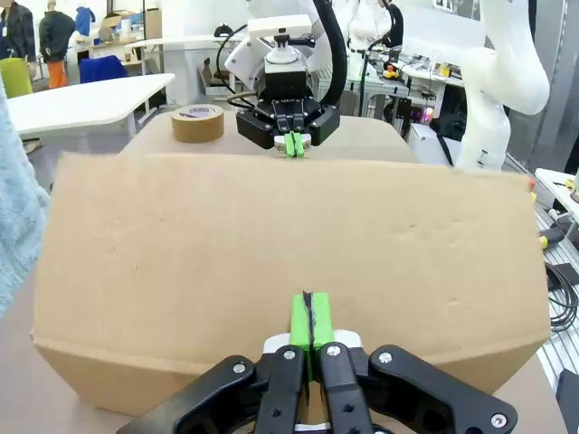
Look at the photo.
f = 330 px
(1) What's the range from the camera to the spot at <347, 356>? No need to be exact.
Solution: 4 in
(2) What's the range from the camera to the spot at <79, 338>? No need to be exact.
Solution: 6 in
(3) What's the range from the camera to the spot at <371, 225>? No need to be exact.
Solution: 7 in
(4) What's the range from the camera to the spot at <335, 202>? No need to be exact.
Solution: 7 in
